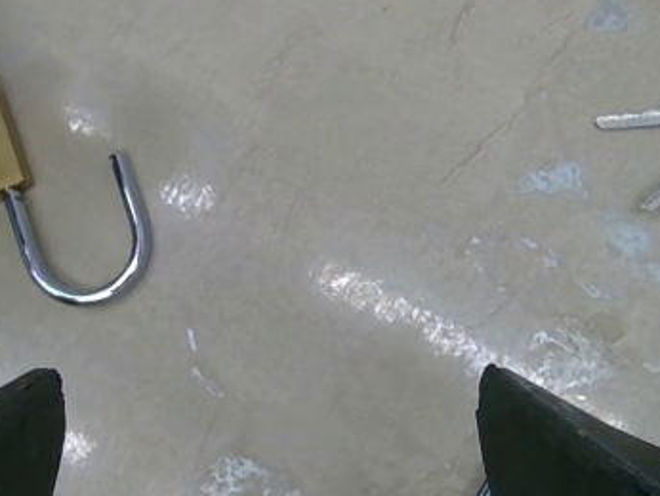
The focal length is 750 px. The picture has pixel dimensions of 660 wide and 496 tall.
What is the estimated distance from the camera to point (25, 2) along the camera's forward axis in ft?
1.097

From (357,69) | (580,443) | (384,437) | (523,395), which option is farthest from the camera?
(357,69)

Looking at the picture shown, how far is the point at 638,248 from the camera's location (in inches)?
11.87

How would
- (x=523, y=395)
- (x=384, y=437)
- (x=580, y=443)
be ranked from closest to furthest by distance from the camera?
(x=580, y=443) → (x=523, y=395) → (x=384, y=437)

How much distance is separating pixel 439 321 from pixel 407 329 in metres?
0.013

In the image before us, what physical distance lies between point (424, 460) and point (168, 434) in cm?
10.5

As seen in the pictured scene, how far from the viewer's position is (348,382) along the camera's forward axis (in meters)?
0.302

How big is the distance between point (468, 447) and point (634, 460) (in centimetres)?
20.7

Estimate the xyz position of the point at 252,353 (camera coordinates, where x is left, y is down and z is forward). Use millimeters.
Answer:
(32, 44, 307)

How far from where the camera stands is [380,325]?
0.999 ft

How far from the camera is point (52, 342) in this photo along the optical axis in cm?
31.3

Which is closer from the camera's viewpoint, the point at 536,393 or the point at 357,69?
the point at 536,393

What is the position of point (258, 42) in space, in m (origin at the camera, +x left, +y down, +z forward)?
(0.031, -0.087, 0.324)

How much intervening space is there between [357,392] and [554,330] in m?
0.081

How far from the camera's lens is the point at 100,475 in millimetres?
304

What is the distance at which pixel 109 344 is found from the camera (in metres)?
0.311

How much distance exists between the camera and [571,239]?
304 millimetres

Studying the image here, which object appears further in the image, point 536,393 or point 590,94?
point 590,94

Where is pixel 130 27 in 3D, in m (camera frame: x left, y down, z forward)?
(0.088, -0.096, 0.329)

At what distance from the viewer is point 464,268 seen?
0.305 m

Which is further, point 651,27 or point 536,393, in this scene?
point 651,27

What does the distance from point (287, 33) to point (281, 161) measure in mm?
55

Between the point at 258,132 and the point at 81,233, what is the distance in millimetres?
88
